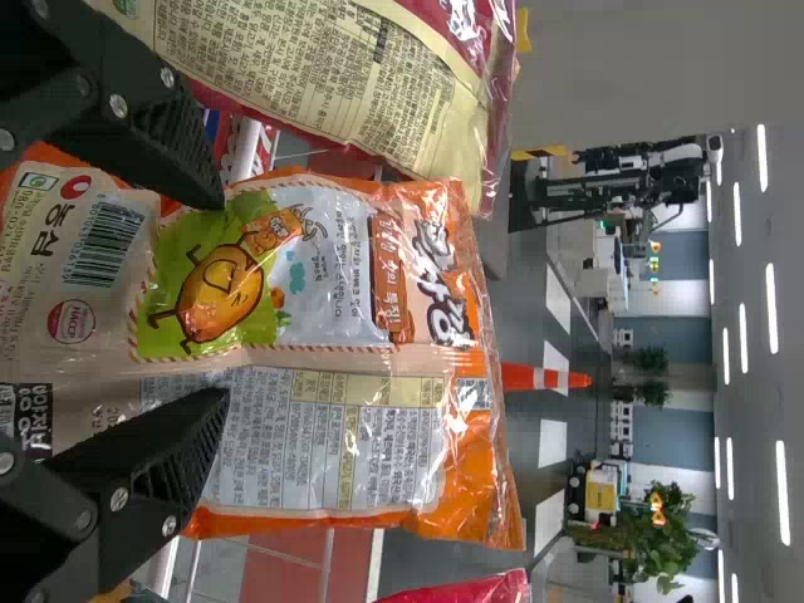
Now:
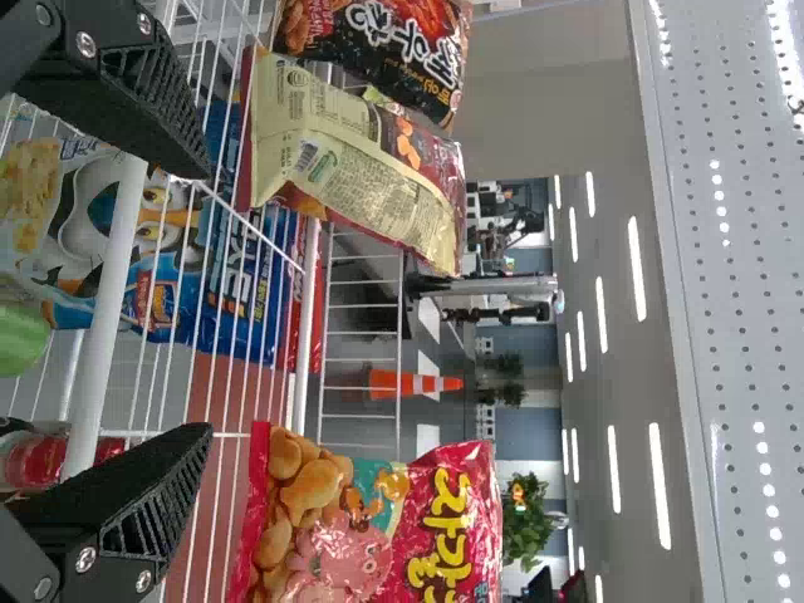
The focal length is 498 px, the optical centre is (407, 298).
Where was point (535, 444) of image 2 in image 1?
[680, 450]
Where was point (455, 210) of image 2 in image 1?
[487, 93]
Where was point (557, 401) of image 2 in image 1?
[709, 404]
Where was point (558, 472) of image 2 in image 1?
[708, 485]
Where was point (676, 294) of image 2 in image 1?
out of view
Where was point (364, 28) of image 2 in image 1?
out of view
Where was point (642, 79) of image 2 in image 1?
out of view
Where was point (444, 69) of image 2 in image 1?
out of view
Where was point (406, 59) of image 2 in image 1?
out of view
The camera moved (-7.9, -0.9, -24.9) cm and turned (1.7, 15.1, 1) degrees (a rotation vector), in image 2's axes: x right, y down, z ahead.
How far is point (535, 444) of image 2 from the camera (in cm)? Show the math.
Match in image 1: (680, 450)
Lens distortion: small
Corrected for the turn = (680, 450) rotated by (-1.7, -15.1, -1) degrees = (532, 447)
Disparity in x = 532 - 535 = -3 px, too small to triangulate
Depth ≈ 721.6 cm
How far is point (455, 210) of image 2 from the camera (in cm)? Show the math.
Match in image 1: (487, 93)
Lens distortion: small
Corrected for the turn = (487, 93) rotated by (-1.7, -15.1, -1) degrees = (351, 111)
Disparity in x = 351 - 455 = -104 px
Pixels from centre = 351 - 407 = -56 px
Depth = (focal length * move right - pixels from centre * move ahead) / disparity = (498 * (-7.9) - (-56) * (-24.9)) / (-104) = (-3934.2 - 1394.4) / (-104) = -5328.6 / (-104) = 51.2 cm
